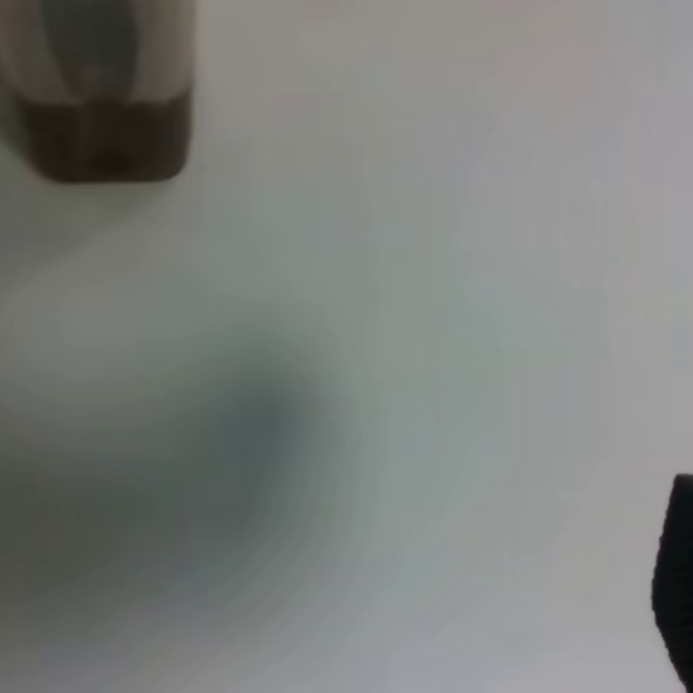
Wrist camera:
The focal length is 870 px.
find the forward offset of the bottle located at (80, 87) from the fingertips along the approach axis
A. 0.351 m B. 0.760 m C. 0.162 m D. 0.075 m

D. 0.075 m

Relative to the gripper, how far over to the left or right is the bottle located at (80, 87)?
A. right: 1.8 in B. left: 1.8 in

B. left: 1.8 in

